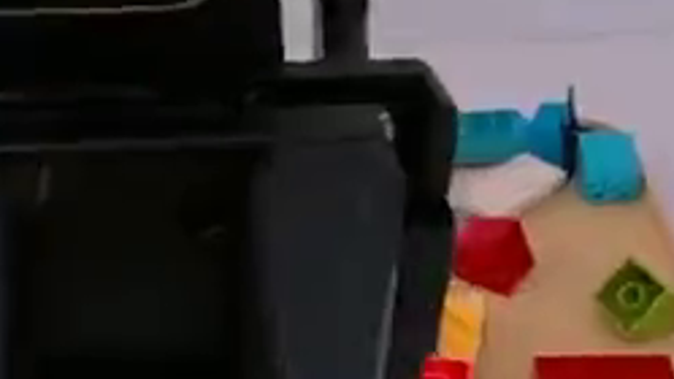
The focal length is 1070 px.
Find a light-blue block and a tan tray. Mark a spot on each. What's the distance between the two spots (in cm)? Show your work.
Light-blue block: at (613, 177), depth ≈ 63.2 cm
Tan tray: at (583, 242), depth ≈ 61.1 cm
Difference in the image plane ≈ 4.5 cm
Depth difference = 63.2 − 61.1 = 2.1 cm
Distance = √(difference in the image plane² + depth difference²) = √(4.5² + 2.1²) = 5.0 cm
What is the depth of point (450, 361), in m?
0.52
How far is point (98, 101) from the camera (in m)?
0.16
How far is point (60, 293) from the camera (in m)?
0.16
